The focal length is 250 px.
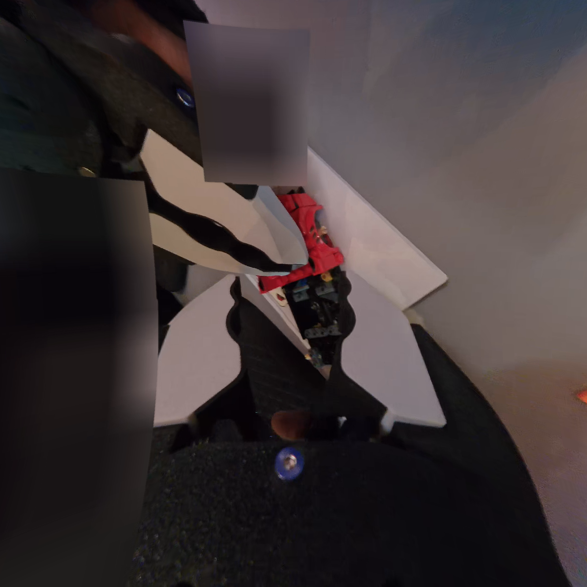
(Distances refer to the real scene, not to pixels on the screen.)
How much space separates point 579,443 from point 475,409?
12.0 cm

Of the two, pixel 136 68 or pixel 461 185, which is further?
pixel 461 185

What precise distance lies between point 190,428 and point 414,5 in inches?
6.95

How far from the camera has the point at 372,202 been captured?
0.144m

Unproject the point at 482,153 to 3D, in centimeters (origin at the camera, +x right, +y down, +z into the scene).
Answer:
(8.1, -6.0, 10.6)

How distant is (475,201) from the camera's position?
4.48 inches

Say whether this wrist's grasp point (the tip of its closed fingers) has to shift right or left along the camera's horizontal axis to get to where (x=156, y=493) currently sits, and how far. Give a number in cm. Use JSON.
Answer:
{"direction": "left", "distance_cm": 2.4}

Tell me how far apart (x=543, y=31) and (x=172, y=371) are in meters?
0.167

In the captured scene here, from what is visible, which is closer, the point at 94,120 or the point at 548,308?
the point at 94,120

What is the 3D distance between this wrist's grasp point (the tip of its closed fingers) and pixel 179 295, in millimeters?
298

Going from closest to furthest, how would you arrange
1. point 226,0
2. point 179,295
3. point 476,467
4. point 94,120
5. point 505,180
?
point 476,467 → point 94,120 → point 505,180 → point 226,0 → point 179,295

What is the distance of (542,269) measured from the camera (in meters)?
0.108

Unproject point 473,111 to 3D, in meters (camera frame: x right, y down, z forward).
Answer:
(0.075, -0.076, 0.103)

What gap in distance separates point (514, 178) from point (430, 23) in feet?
0.239

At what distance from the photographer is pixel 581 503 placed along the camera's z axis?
13.1 cm

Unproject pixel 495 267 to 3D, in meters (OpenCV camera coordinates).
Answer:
(0.097, -0.013, 0.118)

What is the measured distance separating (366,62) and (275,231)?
9.4 cm

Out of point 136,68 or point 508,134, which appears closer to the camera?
point 136,68

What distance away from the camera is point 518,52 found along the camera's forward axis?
0.090m

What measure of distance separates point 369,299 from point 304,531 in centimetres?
7.9

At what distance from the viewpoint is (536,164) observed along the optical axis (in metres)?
0.097

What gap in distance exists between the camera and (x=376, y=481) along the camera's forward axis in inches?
1.86

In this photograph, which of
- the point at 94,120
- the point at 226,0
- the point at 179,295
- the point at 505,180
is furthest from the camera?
the point at 179,295

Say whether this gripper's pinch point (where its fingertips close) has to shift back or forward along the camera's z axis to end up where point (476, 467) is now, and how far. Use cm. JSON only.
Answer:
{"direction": "back", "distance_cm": 9.1}

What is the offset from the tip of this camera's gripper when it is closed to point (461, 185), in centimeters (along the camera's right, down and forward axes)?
(8.0, -4.0, -2.9)

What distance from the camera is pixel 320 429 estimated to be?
21.4 cm

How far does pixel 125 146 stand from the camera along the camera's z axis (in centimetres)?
9.0
